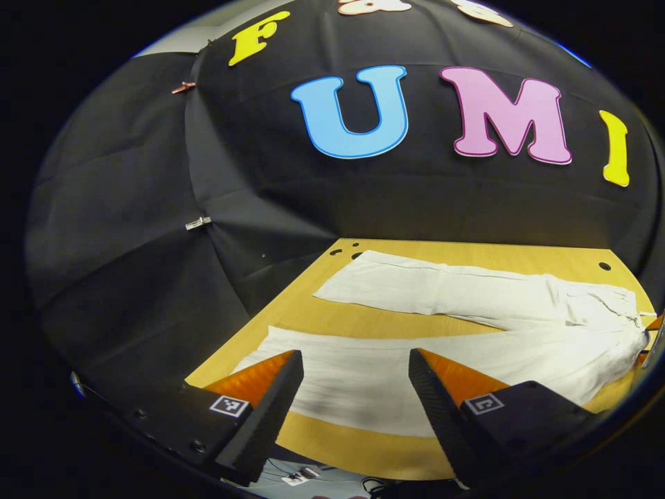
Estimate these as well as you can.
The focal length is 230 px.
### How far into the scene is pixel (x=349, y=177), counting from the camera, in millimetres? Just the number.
619

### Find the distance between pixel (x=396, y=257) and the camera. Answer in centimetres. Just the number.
65.0

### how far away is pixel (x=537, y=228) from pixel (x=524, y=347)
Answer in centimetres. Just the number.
44.4

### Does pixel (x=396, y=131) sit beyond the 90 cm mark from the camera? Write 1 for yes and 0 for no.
0

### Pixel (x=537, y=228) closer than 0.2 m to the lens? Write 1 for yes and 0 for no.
0

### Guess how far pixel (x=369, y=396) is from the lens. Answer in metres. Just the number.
0.250

